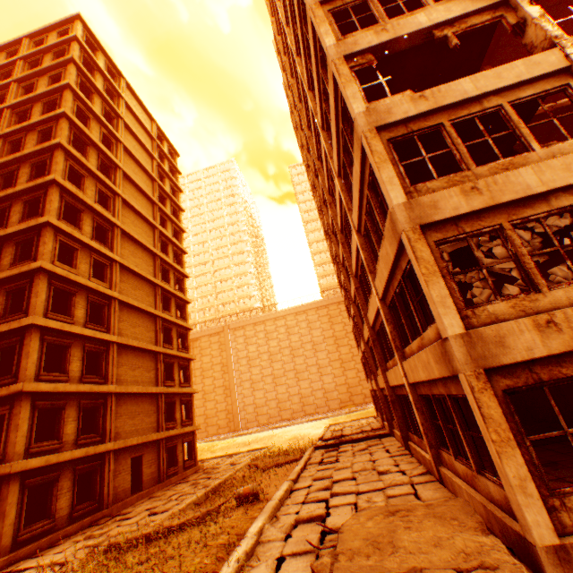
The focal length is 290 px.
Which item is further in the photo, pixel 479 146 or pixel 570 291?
pixel 479 146

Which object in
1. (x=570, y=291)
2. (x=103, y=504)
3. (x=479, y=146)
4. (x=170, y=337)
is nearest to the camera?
(x=570, y=291)

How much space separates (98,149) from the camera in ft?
72.8

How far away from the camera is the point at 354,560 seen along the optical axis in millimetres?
4410

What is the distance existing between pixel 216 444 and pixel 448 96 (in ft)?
127

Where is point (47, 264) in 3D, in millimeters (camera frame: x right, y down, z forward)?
(-12637, -1157, 15117)

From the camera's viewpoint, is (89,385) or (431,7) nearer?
(431,7)

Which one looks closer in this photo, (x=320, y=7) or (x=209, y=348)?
(x=320, y=7)

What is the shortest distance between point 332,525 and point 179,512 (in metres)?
9.24

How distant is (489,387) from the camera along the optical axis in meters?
4.84

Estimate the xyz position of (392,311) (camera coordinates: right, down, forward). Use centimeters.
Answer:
(375, 87, 1013)

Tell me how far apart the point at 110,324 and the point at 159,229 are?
39.9 ft

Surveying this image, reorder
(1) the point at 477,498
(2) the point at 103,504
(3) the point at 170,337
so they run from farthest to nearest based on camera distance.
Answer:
(3) the point at 170,337 > (2) the point at 103,504 > (1) the point at 477,498

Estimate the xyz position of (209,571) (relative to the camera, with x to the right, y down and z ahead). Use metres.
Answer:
(-1.53, 5.62, 5.65)

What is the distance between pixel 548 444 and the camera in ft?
27.2

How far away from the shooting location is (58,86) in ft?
67.6

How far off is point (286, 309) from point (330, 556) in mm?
48870

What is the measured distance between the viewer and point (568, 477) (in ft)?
19.5

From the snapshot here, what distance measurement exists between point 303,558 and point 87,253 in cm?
1990

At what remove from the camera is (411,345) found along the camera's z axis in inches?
332

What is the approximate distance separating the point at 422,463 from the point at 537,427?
434cm

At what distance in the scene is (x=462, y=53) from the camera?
9.23 metres

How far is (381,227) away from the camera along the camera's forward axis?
8.29m
